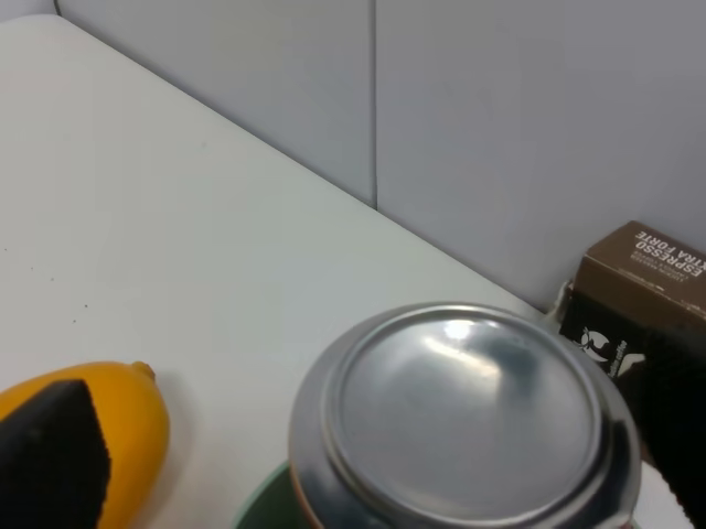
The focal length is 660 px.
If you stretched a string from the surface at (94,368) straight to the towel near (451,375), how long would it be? Can't see any towel.
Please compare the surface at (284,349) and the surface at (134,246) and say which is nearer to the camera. The surface at (284,349).
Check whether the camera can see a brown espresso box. Yes.
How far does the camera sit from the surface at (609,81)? 192 mm.
